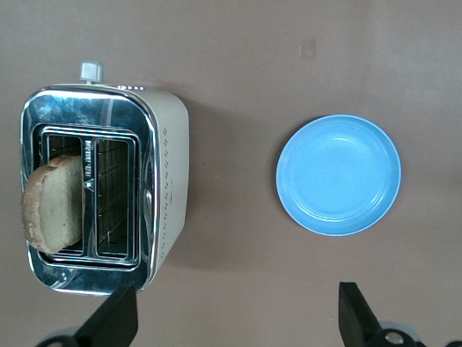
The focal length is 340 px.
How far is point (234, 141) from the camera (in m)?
0.554
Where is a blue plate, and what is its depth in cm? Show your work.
Location: (340, 167)
Edge pixels: (276, 175), (400, 175)
Apparent size = 400 - 276 = 124 px
Physical size ~ 20.0 cm
Depth = focal length * physical size / apparent size = 340 * 20.0 / 124 = 54.8 cm
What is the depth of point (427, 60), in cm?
53.0
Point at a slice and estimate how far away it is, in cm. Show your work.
Location: (52, 197)
Edge pixels: (52, 159), (52, 253)
Apparent size = 253 - 159 = 94 px
Physical size ~ 10.1 cm
Depth = focal length * physical size / apparent size = 340 * 10.1 / 94 = 36.5 cm
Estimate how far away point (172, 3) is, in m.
0.512
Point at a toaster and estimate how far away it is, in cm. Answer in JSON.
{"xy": [127, 131], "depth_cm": 36.6}
